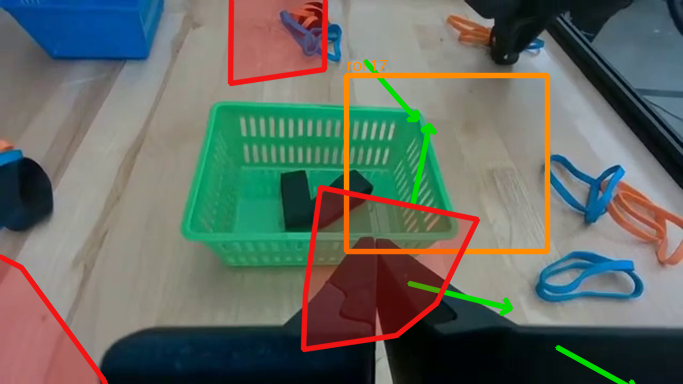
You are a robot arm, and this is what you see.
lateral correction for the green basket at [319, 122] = left: 3 cm
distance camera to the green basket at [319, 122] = 26 cm
